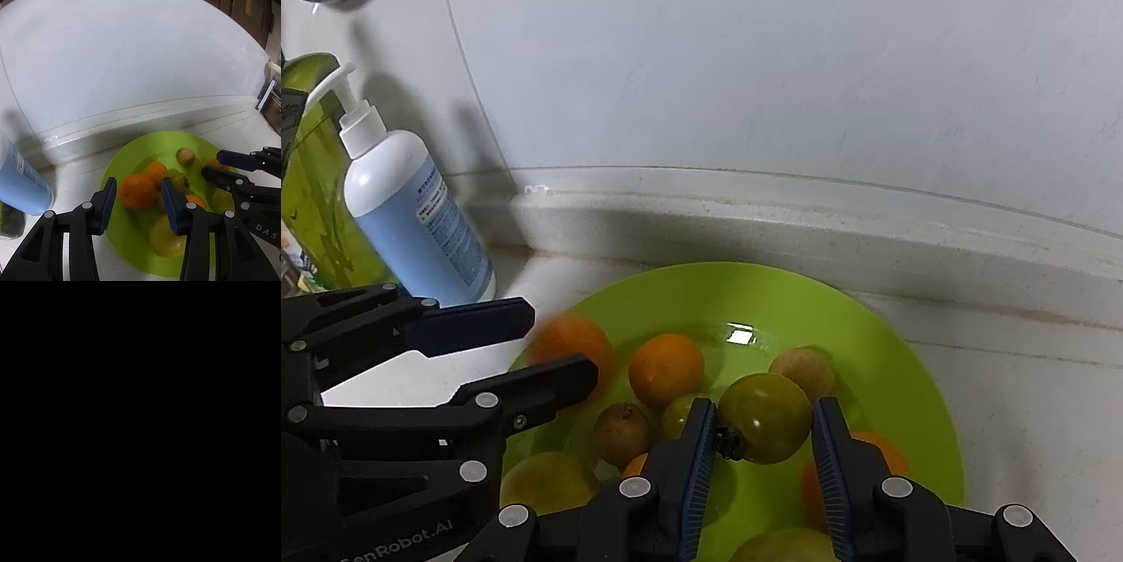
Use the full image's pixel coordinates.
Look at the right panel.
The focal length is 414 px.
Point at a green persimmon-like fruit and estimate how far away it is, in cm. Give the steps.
Location: (769, 417)
Edges: (760, 464), (767, 372)
Size in pixels = sqrt((767 - 760)^2 + (464 - 372)^2) = 92 px
Physical size: about 2.7 cm
Depth = focal length * physical size / size in pixels = 414 * 2.7 / 92 = 12.2 cm
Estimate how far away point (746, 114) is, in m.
0.177
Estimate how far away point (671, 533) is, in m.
0.069
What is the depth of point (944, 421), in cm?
15.9
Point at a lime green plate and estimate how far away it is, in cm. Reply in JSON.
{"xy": [918, 374], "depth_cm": 17.4}
